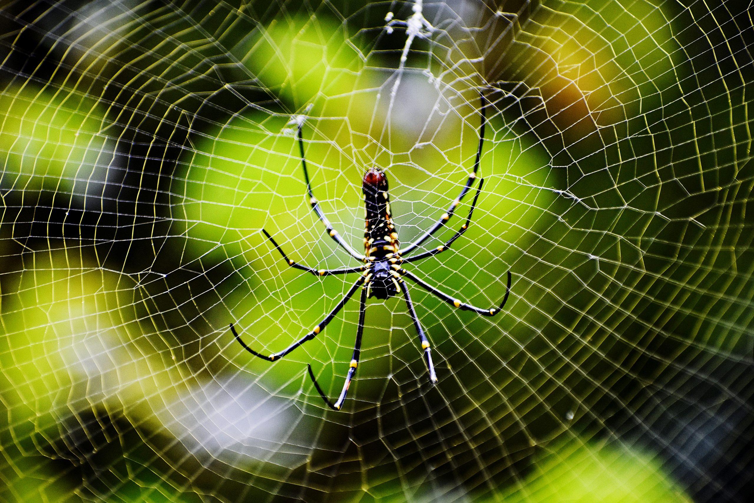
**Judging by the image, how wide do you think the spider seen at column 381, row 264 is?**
About 7.1 cm across.

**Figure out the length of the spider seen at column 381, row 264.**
Estimated 10.1 cm.

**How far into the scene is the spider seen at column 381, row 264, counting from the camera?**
14.8 cm from the camera.

